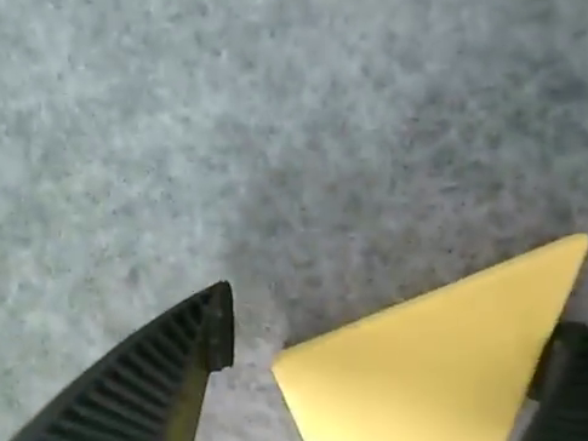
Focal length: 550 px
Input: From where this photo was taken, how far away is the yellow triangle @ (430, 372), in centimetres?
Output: Somewhere near 11.2cm.
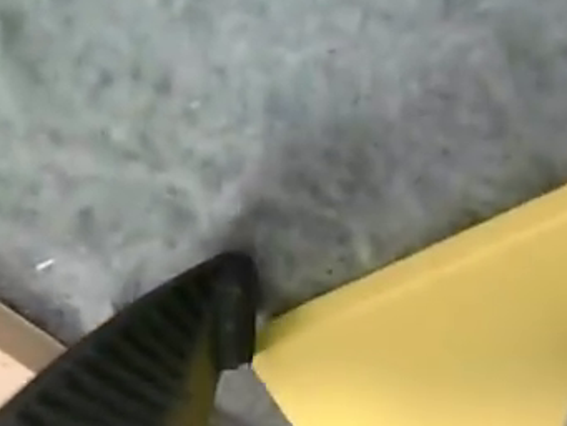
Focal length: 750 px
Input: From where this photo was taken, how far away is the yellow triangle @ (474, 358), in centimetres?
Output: Somewhere near 12.0cm.
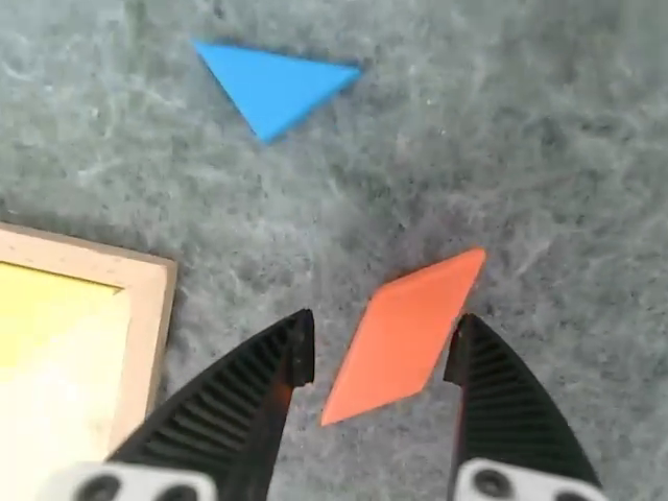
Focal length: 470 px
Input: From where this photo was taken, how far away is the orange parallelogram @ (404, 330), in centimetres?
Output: Somewhere near 14.5cm.
